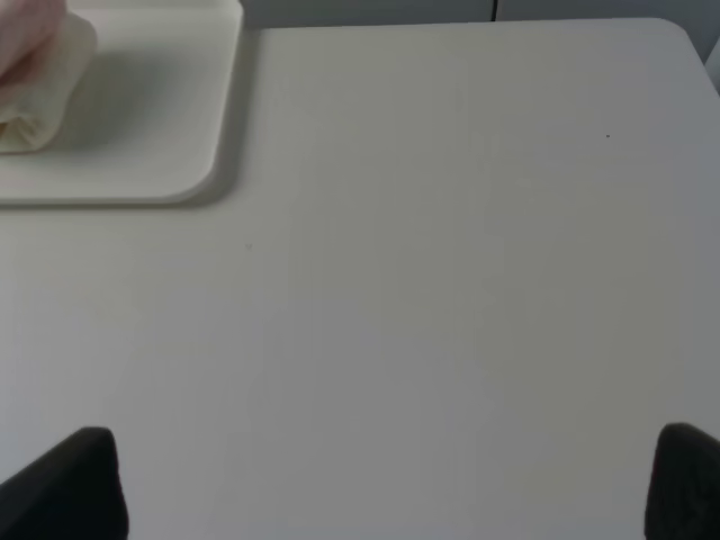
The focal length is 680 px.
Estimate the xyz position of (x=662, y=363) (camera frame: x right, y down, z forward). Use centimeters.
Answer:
(18.0, 5.5, 41.7)

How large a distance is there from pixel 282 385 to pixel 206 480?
68 mm

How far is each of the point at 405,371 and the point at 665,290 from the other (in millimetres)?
181

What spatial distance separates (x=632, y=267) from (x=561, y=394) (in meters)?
0.114

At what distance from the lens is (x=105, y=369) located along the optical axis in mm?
417

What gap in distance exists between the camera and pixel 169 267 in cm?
46.7

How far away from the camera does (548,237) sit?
0.478m

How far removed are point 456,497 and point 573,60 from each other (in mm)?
405

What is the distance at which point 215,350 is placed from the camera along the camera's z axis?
424 mm

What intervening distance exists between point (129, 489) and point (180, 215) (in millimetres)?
203

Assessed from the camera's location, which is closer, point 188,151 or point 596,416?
point 596,416

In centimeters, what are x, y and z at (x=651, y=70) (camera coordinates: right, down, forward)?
(24.6, -17.2, 58.9)

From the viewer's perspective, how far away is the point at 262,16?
743 mm

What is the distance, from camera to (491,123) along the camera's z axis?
1.813 ft

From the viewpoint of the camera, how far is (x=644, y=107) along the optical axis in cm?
56.1

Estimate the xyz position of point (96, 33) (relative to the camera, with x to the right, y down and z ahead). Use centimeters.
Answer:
(-23.4, -21.0, 60.6)

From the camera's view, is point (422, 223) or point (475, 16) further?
point (475, 16)

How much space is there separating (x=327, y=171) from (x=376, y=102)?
0.089 metres

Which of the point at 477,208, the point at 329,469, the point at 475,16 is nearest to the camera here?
the point at 329,469

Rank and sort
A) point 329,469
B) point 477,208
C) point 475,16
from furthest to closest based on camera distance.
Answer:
point 475,16, point 477,208, point 329,469

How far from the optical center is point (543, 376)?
412 millimetres

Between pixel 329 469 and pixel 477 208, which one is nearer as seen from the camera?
pixel 329 469

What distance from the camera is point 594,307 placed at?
44.2cm
